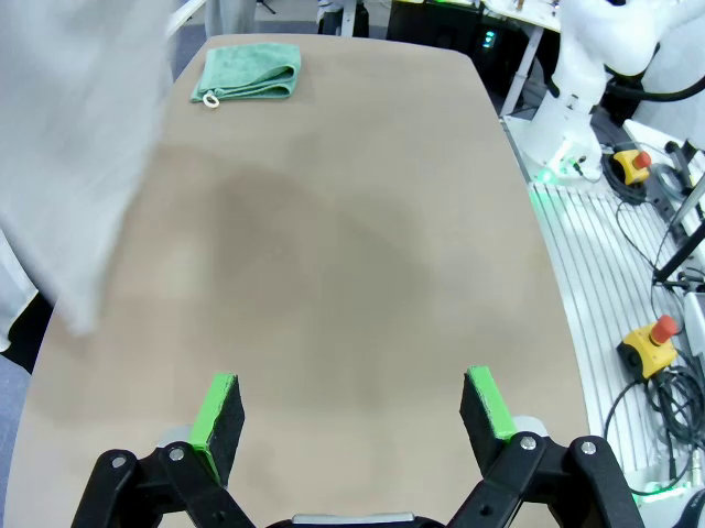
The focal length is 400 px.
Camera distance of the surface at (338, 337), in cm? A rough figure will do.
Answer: 39 cm
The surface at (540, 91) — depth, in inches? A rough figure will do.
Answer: 97 in
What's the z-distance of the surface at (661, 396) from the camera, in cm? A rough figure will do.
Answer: 48 cm
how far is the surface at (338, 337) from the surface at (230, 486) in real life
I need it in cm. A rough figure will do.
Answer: 18 cm
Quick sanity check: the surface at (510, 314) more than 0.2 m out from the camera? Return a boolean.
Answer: true
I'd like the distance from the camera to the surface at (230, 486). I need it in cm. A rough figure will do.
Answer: 30 cm
